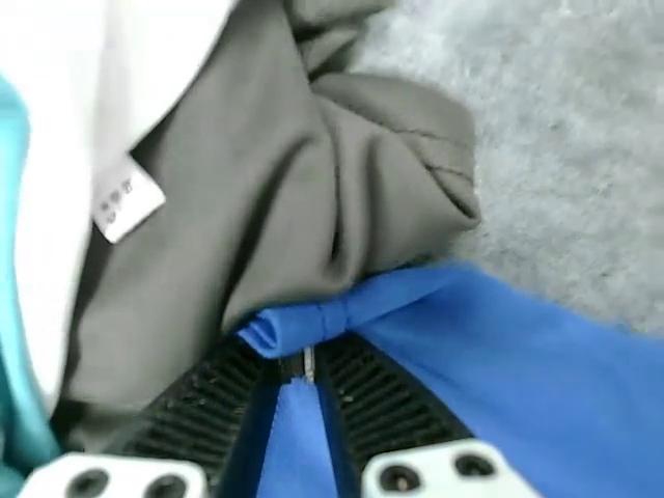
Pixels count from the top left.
At what distance from the camera does the crumpled grey shirt at <281, 176> appear, in metres? Leave out the unit.
0.090
Tell me the distance between the camera and the point at <476, 183>. Give it in metres. Leave out the unit.
0.116
Tell me how far it is between the crumpled grey shirt at <281, 176> and the white garment at <62, 125>. Give it in metres. Leave out the unit.
0.037
What's the depth to the white garment at <62, 125>, in metres? Leave out the unit.
0.076
please estimate depth for the point at <127, 206>
Give it in metres. Leave out the unit.
0.090
distance from the point at <22, 379> to the point at <476, 183>, in metres? Leave out the unit.
0.109
The point at <76, 177> is less than 0.1 m from camera, true? Reply YES or NO.
YES
Give me the depth of the point at <363, 229>. Give it in metres. Leave out the unit.
0.095
